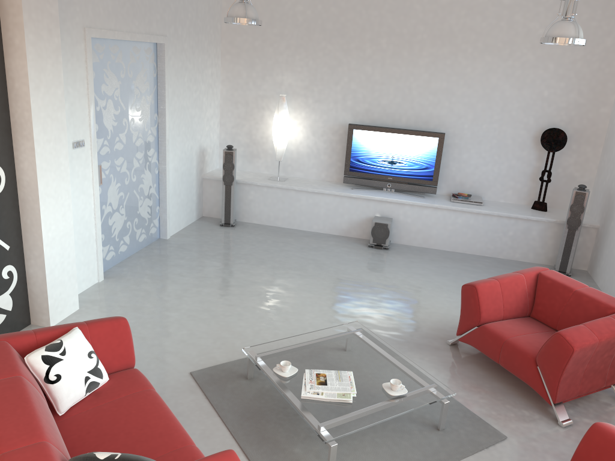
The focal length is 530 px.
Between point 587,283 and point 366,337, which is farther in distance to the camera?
point 587,283

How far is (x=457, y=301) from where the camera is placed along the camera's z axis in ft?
19.2

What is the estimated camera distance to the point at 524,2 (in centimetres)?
690

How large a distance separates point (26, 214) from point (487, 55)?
19.5 ft

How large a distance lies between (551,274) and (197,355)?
320 centimetres

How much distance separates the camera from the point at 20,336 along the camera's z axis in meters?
3.22

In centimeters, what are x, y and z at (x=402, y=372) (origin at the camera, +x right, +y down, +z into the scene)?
(69, 104, 391)

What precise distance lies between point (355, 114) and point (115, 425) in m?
5.84

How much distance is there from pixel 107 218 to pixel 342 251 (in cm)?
298

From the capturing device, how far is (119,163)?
5.94 m

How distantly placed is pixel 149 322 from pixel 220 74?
14.8ft

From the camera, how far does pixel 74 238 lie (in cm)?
520

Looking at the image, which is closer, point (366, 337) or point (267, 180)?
point (366, 337)

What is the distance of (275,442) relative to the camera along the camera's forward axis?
139 inches

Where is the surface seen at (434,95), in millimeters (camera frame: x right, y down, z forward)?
(1784, -1893, 7479)

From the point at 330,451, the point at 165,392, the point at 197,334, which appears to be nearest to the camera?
the point at 330,451

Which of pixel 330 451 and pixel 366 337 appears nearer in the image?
pixel 330 451

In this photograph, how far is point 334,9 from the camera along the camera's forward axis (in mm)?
7462

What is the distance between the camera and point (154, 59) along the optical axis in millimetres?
6343

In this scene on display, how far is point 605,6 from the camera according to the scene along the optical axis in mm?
6699

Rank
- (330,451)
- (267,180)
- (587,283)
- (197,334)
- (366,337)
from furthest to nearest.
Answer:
(267,180), (587,283), (197,334), (366,337), (330,451)

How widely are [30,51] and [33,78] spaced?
194 mm

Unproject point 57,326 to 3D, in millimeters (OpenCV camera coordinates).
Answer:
(-1594, 612, 3403)
